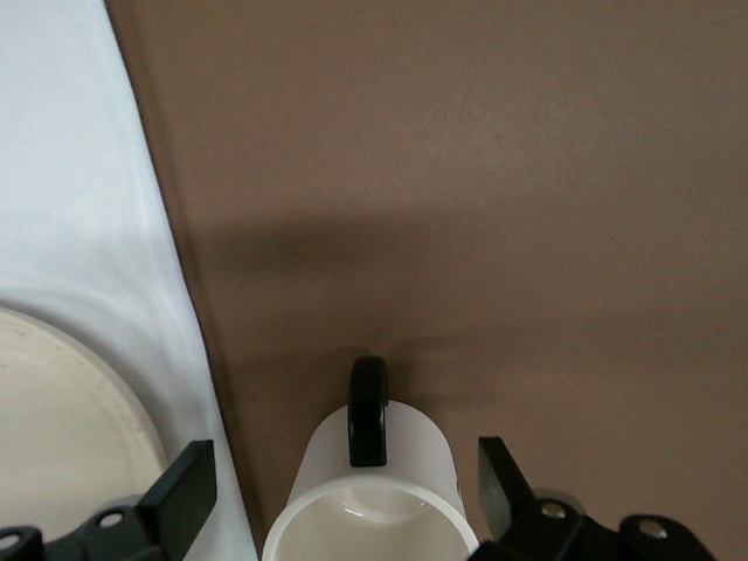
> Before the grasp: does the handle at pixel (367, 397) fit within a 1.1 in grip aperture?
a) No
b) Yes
b
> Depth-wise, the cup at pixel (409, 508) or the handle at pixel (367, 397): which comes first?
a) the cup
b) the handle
b
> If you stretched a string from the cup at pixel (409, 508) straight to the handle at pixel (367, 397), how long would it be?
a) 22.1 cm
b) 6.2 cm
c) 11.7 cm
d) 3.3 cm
c
